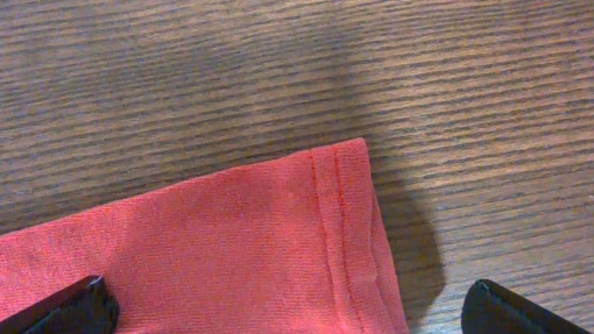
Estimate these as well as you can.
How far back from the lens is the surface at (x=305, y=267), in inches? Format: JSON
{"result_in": 4.0}
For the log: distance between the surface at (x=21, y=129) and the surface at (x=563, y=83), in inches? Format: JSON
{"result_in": 6.1}
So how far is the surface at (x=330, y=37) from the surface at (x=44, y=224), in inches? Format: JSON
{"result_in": 3.6}
